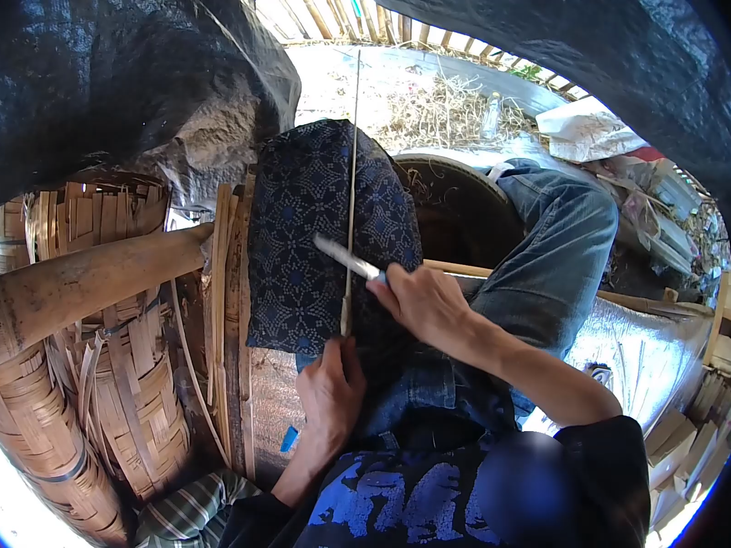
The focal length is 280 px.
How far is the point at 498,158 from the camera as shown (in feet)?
2.871

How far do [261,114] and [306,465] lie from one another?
1.923 feet

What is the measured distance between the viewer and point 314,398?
278 millimetres

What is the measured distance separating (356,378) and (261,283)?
0.174 metres

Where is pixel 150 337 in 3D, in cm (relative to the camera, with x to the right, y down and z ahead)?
(-41.4, 12.9, 41.7)

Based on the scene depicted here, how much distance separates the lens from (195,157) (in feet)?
1.963

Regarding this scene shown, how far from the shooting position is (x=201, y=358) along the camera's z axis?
0.570 metres

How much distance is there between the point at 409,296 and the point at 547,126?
95.3 centimetres

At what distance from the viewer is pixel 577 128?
0.684 m

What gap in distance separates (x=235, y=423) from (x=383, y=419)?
488 mm

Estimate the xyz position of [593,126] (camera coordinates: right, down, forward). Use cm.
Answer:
(79.1, -48.1, 61.2)

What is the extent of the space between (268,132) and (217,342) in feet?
1.485

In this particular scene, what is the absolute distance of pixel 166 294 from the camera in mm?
522

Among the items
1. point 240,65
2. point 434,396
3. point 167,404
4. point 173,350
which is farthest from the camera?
point 173,350

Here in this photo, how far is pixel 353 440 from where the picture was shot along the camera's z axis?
295mm

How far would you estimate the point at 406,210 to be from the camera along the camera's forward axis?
405mm

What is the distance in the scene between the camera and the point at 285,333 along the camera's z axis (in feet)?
1.121

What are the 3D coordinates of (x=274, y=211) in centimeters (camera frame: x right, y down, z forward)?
(-11.8, -8.1, 34.6)

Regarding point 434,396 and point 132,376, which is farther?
point 132,376

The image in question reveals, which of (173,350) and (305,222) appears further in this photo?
(173,350)

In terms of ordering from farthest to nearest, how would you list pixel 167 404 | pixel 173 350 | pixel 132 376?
pixel 173 350 > pixel 167 404 > pixel 132 376

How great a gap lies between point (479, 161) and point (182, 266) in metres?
0.916

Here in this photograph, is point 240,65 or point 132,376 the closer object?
point 240,65
